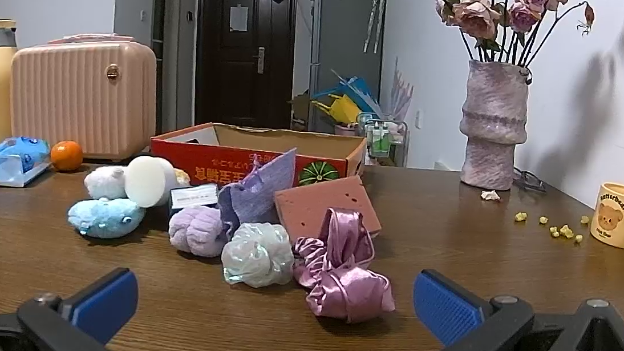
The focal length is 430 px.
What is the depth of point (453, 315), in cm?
10.6
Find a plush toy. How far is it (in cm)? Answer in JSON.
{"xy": [106, 217], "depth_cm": 44.3}
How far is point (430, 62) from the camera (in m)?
1.91
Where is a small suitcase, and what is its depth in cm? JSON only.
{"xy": [87, 91], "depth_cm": 76.0}
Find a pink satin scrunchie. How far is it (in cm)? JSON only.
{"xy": [344, 289], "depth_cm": 30.6}
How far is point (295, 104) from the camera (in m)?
4.93
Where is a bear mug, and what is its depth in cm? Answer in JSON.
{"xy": [623, 212], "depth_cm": 45.4}
